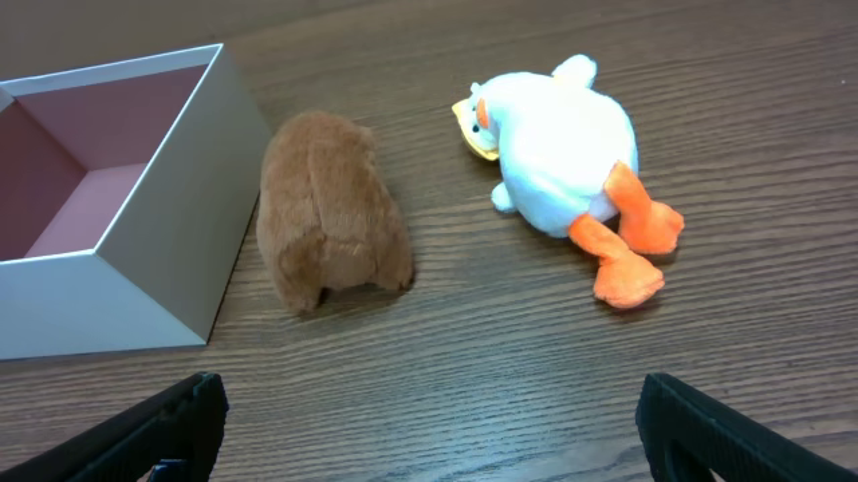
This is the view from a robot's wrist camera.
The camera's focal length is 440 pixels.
gripper nearer the brown plush @ [331, 232] vs the white duck-ish toy @ [540, 122] = brown plush
